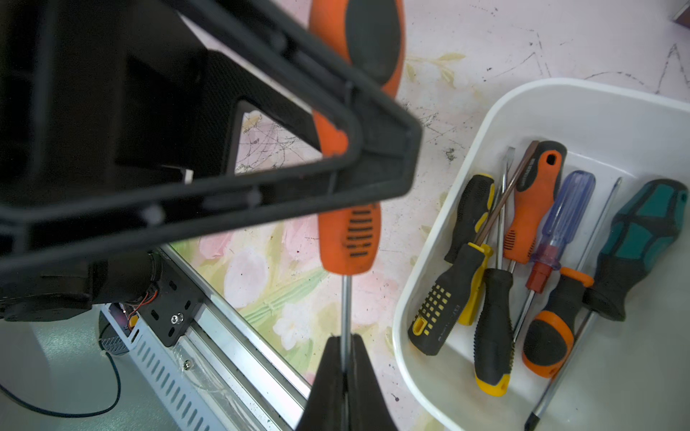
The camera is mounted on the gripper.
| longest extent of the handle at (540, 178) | 99 mm |
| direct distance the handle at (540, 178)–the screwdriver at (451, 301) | 121 mm |
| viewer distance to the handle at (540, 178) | 201 mm |
